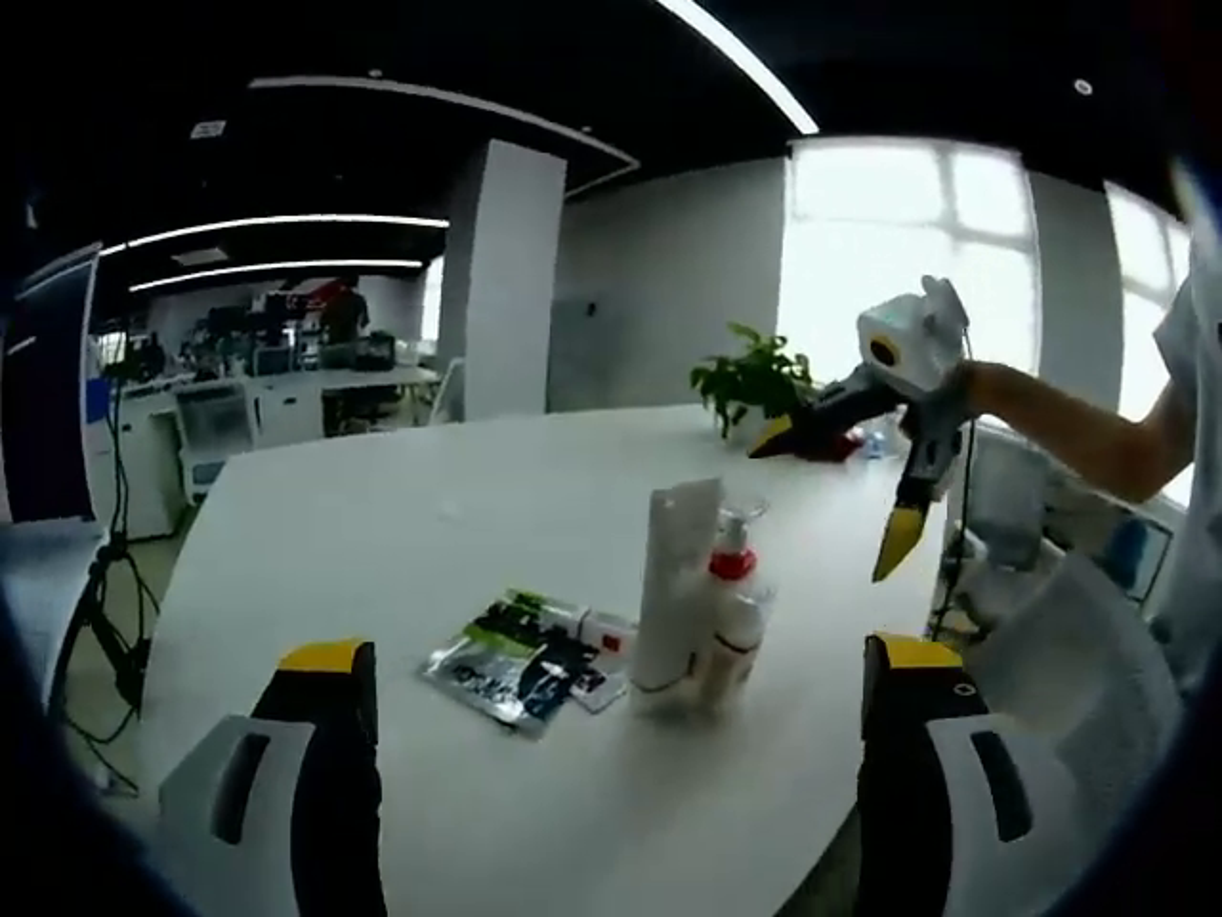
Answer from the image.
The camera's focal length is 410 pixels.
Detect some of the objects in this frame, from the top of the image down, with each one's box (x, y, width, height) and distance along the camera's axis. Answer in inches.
green potted plant: [689, 323, 124, 116]; 41.5 in
white squeeze tube: [630, 478, 94, 235]; 8.8 in
clear pump bottle: [693, 510, 82, 204]; 9.2 in

